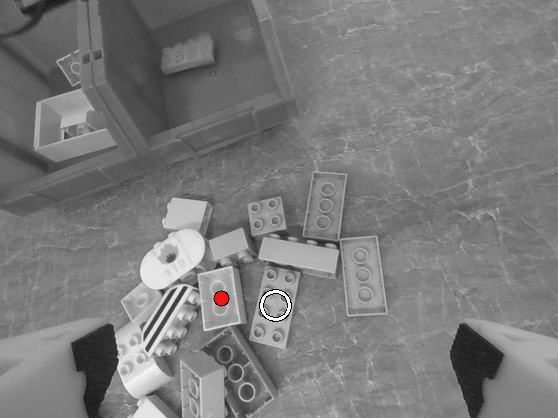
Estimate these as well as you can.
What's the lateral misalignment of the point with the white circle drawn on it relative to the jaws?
0.007 metres left
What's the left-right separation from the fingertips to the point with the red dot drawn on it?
0.052 metres left
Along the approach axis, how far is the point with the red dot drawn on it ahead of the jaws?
0.156 metres
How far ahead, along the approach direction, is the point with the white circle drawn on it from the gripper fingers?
0.152 metres
